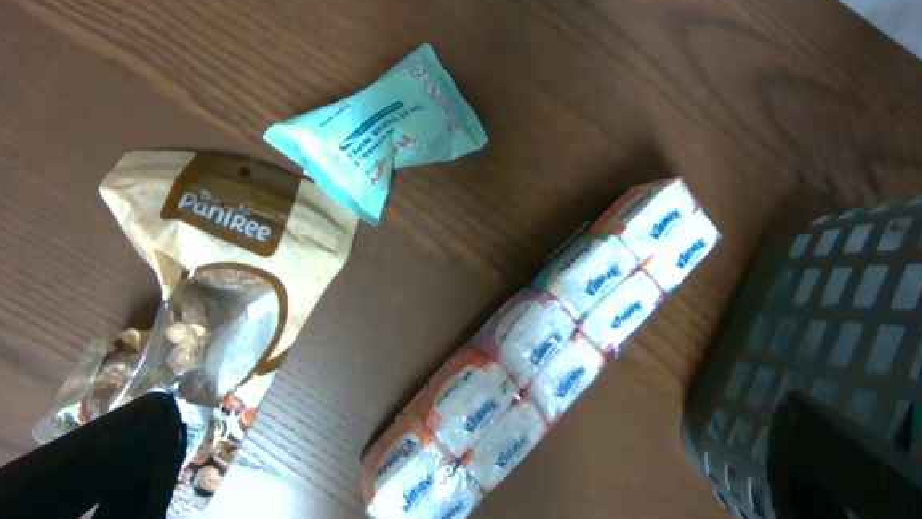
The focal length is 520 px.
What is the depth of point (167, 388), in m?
0.30
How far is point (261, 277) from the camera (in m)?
0.32
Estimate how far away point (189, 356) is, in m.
0.30
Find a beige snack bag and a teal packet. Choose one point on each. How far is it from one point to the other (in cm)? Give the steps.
Beige snack bag: pixel (239, 233), depth ~ 31.0 cm
Teal packet: pixel (402, 125), depth ~ 32.6 cm
Gap across the image ~ 11.8 cm
Depth gap = 32.6 - 31.0 = 1.6 cm
Straight-line distance = sqrt(gap across the image**2 + depth gap**2) = sqrt(11.8**2 + 1.6**2) = 11.9 cm
